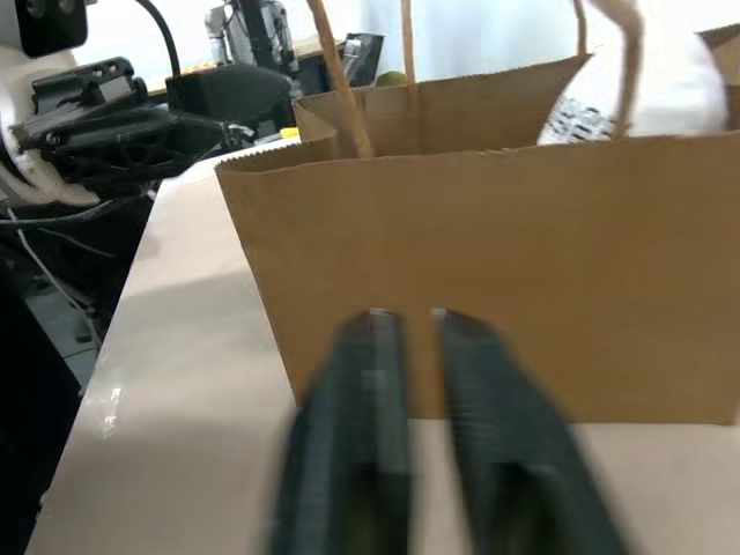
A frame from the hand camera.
What's the z-distance of point <137, 428> from the camera? Reply in plain English.
Answer:
Point <137, 428> sits about 0.263 meters away.
What's the z-distance of point <213, 342> from the camera? Reply in plain English.
Answer:
Point <213, 342> sits about 0.316 meters away.
What's the z-distance of point <275, 260> from the camera? Reply in plain English.
Answer:
Point <275, 260> sits about 0.187 meters away.
What's the z-distance of point <628, 433> from the camera? Reply in plain English.
Answer:
Point <628, 433> sits about 0.197 meters away.
What's the z-distance of point <310, 206> from the camera? Reply in plain English.
Answer:
Point <310, 206> sits about 0.167 meters away.
What's the z-distance of point <448, 273> from the camera? Reply in plain English.
Answer:
Point <448, 273> sits about 0.172 meters away.
